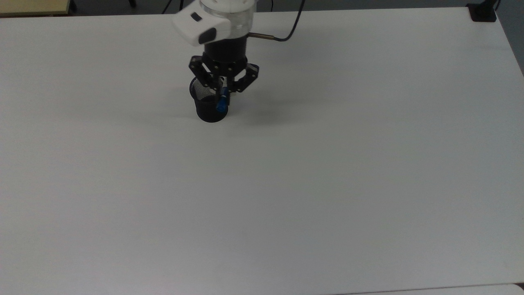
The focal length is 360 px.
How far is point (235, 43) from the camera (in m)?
0.607
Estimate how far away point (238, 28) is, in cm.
58.0
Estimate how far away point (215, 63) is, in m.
0.665
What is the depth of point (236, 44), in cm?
61.0
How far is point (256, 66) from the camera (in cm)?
68.8
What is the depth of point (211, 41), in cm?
60.8
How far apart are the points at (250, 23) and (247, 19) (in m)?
0.019
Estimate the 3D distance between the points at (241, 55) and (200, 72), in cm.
9.6
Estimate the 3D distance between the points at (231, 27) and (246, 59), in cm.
10.8
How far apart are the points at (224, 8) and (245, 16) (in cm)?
3.8
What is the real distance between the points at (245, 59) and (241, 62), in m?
0.018
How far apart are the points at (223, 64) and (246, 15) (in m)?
0.122
